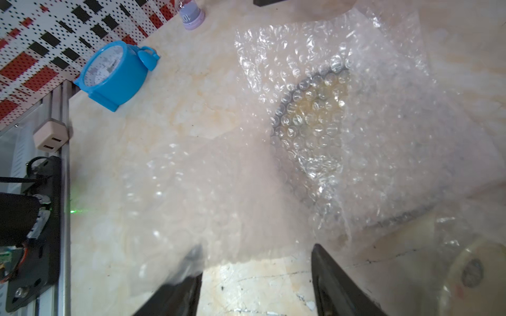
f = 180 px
What's the distance between the gripper's fingertips and the dinner plate at column 309, row 109?
15.3 centimeters

